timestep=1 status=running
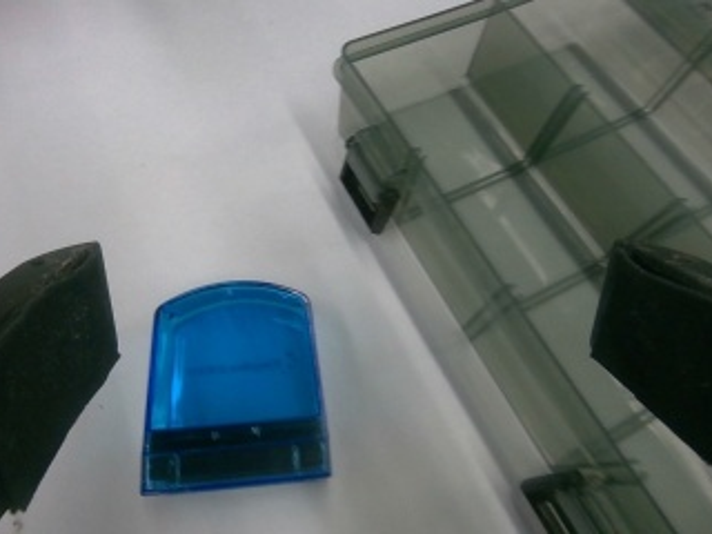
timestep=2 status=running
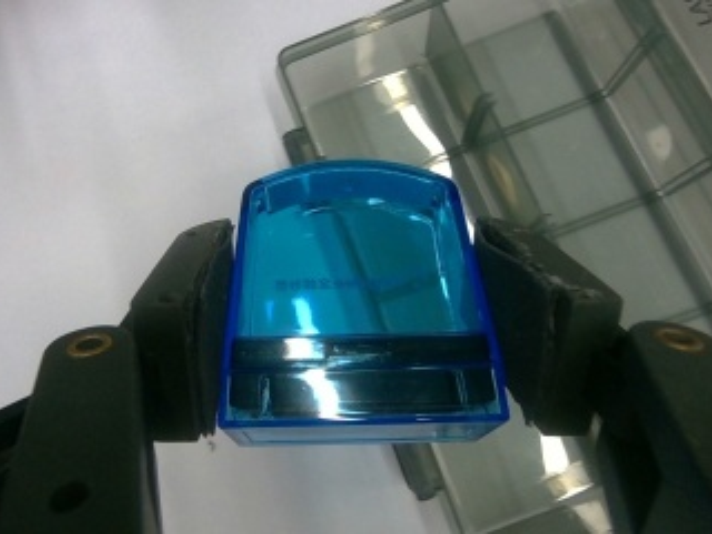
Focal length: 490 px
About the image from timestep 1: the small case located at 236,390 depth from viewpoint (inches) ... 5.2
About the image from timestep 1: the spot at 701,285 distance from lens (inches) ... 2.9
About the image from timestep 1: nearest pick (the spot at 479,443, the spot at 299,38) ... spot at 479,443
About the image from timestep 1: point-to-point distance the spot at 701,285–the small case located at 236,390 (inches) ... 4.2
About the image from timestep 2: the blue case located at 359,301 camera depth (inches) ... 3.5
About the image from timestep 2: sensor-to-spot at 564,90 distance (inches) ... 8.5
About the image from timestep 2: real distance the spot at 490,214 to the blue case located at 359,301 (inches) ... 5.2
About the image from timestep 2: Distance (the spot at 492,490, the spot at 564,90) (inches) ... 6.6
